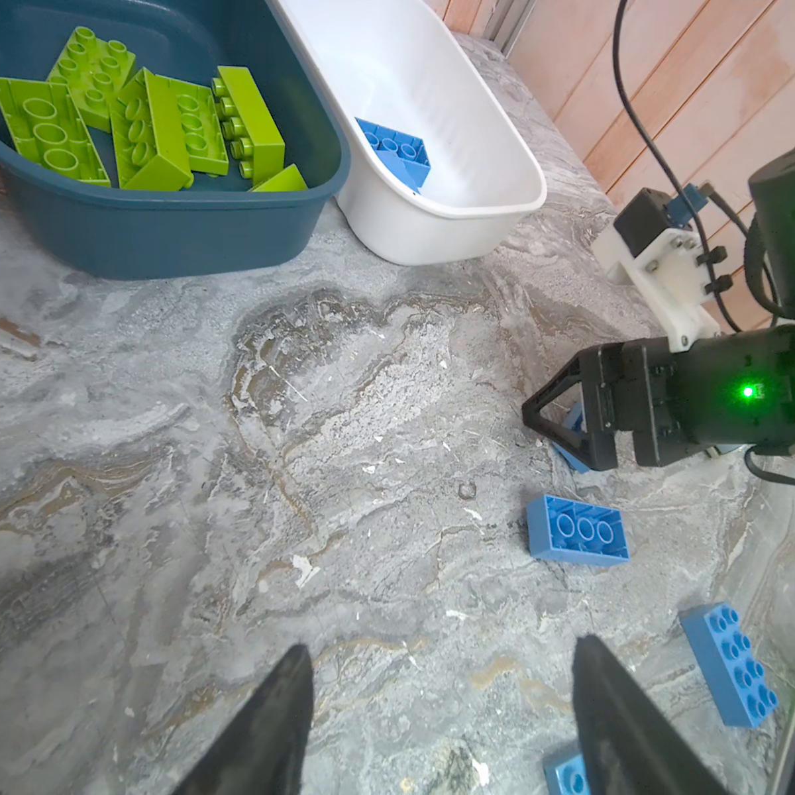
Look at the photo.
(1) Suppose the image is a map with north at the top. Is the blue brick located at (573, 531) north of the light blue lego located at (564, 766)?
Solution: Yes
(2) Relative to the blue brick located at (573, 531), is a rightward gripper move in the camera view a move away from or toward it?
Solution: Toward
(3) In the camera image, does the light blue lego located at (564, 766) fail to be on the gripper's right?
Solution: No
(4) If the light blue lego located at (564, 766) were slid sideways to the farther side edge of the photo, which edge would it reach, right or left?
Solution: Left
(5) In the camera view, which side of the blue brick located at (573, 531), right or left, faces toward the gripper?
Solution: Left
